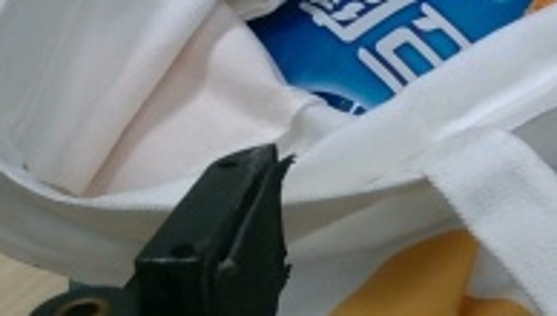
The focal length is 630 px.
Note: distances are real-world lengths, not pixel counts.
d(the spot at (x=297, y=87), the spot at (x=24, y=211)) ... 4 inches
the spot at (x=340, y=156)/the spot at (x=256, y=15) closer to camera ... the spot at (x=340, y=156)
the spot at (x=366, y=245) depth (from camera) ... 7 inches
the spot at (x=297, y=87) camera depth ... 8 inches
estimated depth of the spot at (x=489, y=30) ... 9 inches
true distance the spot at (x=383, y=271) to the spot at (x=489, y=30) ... 4 inches
